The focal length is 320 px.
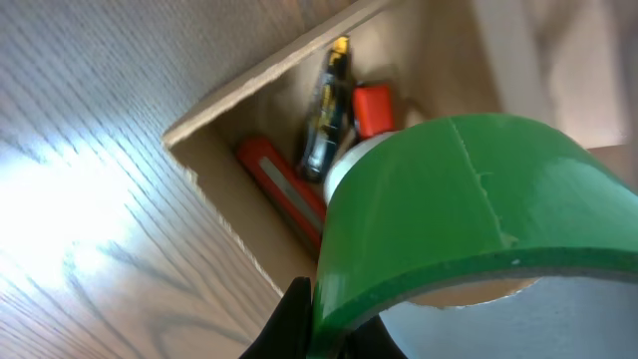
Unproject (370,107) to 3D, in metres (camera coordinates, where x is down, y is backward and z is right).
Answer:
(-0.049, -0.217, 0.032)

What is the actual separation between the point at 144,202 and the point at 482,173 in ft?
0.733

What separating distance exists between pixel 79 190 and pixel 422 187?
227 mm

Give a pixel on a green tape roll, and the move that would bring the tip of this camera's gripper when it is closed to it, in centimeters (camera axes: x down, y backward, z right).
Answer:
(438, 215), offset (-2.6, 2.9, 2.4)

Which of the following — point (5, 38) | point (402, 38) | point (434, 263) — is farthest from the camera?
point (402, 38)

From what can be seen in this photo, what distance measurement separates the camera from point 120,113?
0.656 feet

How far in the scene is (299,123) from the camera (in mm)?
231

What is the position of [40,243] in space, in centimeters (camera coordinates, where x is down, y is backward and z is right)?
(4.3, -21.5, -19.0)

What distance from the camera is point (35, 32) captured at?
0.173 meters

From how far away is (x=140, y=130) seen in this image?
207mm

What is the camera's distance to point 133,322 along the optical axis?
0.850 feet

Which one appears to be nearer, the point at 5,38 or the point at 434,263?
the point at 434,263

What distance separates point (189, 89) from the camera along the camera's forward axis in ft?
0.676

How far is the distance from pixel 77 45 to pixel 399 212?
207mm

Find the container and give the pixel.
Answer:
(215, 114)

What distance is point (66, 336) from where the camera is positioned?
247 millimetres

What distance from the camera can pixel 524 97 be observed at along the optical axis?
0.943 feet

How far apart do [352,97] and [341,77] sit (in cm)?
1.6

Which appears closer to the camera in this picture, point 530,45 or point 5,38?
point 5,38
